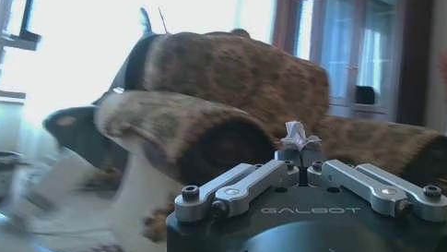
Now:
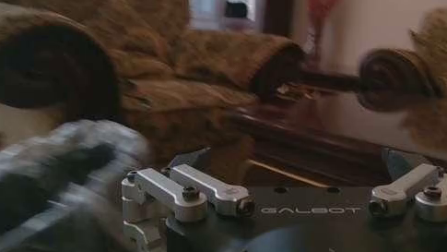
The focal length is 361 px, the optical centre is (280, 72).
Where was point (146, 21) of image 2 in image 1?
[291, 109]
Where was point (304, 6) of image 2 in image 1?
[440, 91]
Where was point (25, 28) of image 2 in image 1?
[217, 122]
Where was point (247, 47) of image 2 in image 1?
[392, 138]
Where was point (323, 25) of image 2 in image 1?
out of view
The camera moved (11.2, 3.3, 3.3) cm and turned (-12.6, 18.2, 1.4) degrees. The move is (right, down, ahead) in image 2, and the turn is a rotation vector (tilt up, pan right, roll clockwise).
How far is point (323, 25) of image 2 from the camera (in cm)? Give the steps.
Same point in image 1: out of view, so can't triangulate
Estimated depth ≈ 269.9 cm
